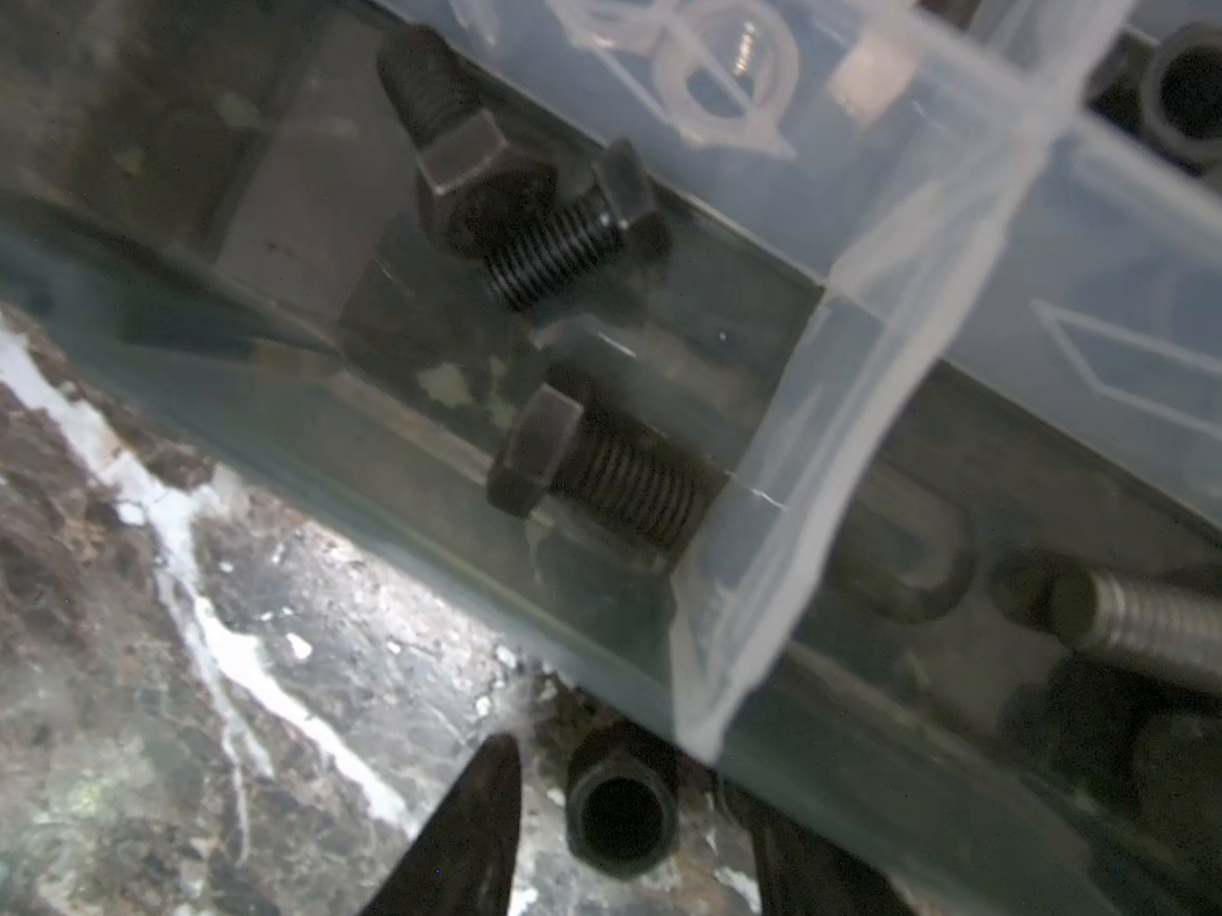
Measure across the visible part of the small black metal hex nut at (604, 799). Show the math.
Real size ~ 2.0 cm
Opposite edges: (565, 798), (678, 802)
Apparent size = sqrt((678 - 565)**2 + (802 - 798)**2) = 113 px
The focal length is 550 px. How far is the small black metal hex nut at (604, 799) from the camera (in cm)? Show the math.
Distance from the camera = focal length * real size / apparent size = 550 * 2.0 / 113 = 9.7 cm
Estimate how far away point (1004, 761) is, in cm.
10.5
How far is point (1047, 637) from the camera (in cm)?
10.4
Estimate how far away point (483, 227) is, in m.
0.089
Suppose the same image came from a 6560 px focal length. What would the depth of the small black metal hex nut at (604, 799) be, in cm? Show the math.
Distance from the camera = focal length * real size / apparent size = 6560 * 2.0 / 113 = 116.1 cm
